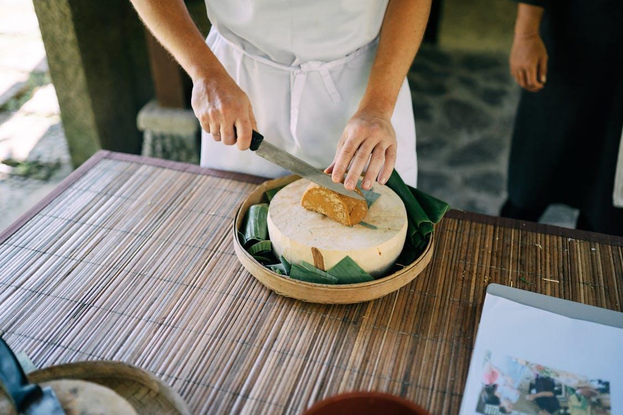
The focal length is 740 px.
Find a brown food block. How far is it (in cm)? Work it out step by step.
Position in the image: (334, 205)
Edges: (303, 194), (365, 214)
Apparent size = √((365 − 303)² + (214 − 194)²) = 65 px
True size ≈ 12.1 cm
Depth = focal length × true size / apparent size = 740 × 12.1 / 65 = 137.8 cm
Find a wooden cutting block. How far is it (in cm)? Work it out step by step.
Position in the image: (335, 235)
Edges: (268, 224), (405, 237)
Apparent size = √((405 − 268)² + (237 − 224)²) = 138 px
True size ≈ 24.7 cm
Depth = focal length × true size / apparent size = 740 × 24.7 / 138 = 132.4 cm
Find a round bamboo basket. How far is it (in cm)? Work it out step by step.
Position in the image: (320, 289)
Edges: (232, 233), (393, 290)
Apparent size = √((393 − 232)² + (290 − 233)²) = 171 px
True size ≈ 29.6 cm
Depth = focal length × true size / apparent size = 740 × 29.6 / 171 = 128.1 cm
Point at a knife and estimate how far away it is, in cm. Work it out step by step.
Position in the image: (297, 165)
Edges: (252, 140), (364, 199)
Apparent size = √((364 − 252)² + (199 − 140)²) = 127 px
True size ≈ 23.6 cm
Depth = focal length × true size / apparent size = 740 × 23.6 / 127 = 137.5 cm
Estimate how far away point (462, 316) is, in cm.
129.2
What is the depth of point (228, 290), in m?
1.335
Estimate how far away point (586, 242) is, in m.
1.445
